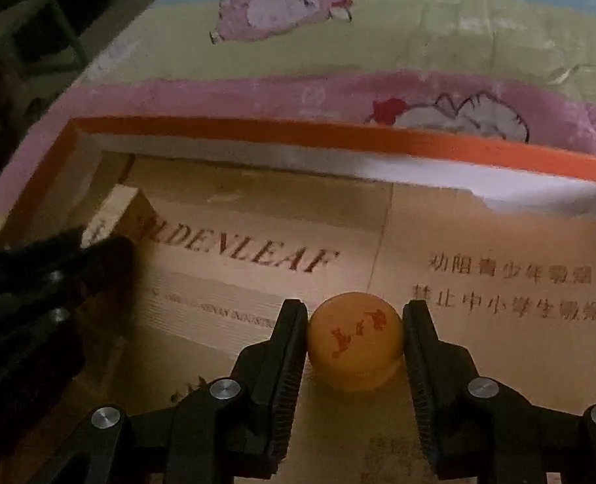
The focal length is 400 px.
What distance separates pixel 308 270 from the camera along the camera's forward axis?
0.518 ft

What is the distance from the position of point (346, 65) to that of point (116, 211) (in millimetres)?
153

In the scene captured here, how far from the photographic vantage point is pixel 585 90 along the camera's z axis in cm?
17.7

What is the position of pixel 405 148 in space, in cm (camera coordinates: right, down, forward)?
(4.1, -3.6, 14.9)

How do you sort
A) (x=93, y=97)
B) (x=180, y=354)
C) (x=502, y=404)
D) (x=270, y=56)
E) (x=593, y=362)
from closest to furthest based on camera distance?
(x=502, y=404) < (x=593, y=362) < (x=180, y=354) < (x=270, y=56) < (x=93, y=97)

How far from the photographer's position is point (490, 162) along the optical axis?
0.14 meters

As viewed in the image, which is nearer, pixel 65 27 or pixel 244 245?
pixel 244 245

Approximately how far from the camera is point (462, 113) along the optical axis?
18.4cm

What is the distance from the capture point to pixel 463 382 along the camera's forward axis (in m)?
0.08

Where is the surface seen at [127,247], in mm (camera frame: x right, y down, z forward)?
(-77, 3, 170)

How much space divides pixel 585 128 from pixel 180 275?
0.691ft

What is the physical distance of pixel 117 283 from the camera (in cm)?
17.7

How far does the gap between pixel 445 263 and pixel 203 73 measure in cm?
20.5

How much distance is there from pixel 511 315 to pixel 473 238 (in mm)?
35

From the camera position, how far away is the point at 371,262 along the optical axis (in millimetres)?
153

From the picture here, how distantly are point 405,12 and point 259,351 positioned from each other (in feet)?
0.83

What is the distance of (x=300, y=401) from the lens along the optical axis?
0.13 m

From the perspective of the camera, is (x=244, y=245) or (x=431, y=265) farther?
(x=244, y=245)

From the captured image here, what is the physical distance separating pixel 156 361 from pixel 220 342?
30 millimetres

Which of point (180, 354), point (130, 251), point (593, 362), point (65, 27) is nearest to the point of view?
point (593, 362)

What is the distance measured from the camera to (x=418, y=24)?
0.23m

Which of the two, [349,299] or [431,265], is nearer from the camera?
[349,299]

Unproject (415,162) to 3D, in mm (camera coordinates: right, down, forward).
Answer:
(46, -31, 153)
